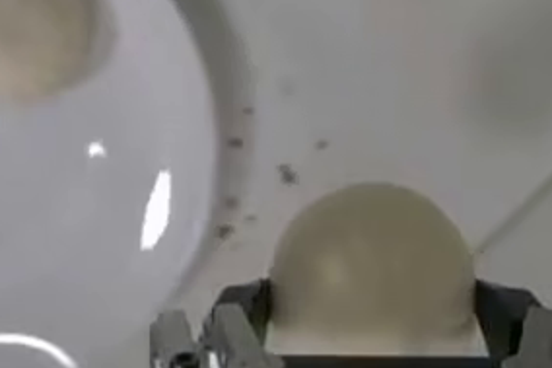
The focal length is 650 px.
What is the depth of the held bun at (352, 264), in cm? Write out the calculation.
Physical size ≈ 7.2 cm
Edges: (275, 264), (473, 264)
Size in the image = 473 - 275 = 198 px
Distance from the camera = focal length · physical size / size in the image = 650 · 7.2 / 198 = 23.6 cm
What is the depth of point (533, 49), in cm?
46.3
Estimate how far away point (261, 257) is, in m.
0.45
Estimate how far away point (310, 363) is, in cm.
16.6
